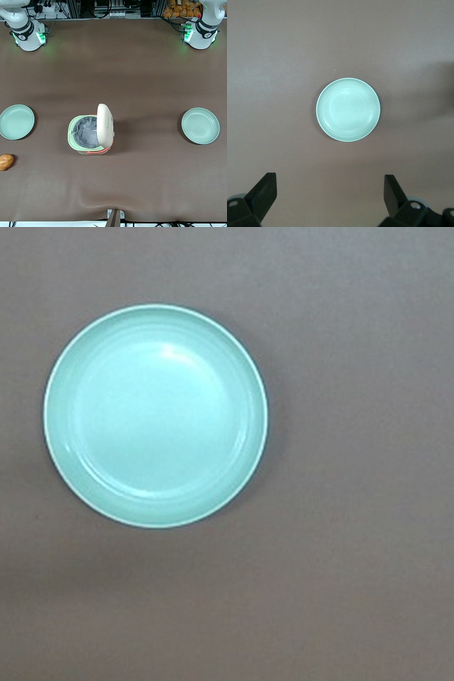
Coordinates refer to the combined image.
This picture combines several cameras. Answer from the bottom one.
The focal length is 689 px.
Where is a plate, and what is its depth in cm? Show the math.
Location: (153, 415)
Edge pixels: (43, 416), (267, 416)
Size in the image = 267 - 43 = 224 px
Physical size ≈ 19.8 cm
Depth = focal length × physical size / size in the image = 689 × 19.8 / 224 = 60.9 cm
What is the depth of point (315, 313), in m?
0.605
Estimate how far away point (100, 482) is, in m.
0.628
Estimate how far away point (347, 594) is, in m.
0.658
